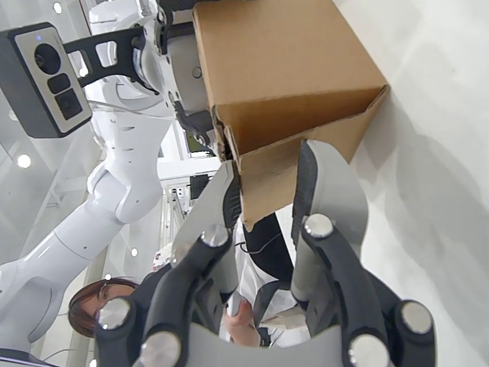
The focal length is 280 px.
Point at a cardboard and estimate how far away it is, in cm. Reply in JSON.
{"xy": [288, 74], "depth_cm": 12.2}
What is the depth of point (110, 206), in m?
0.457
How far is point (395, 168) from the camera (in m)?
0.128
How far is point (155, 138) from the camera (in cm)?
39.2
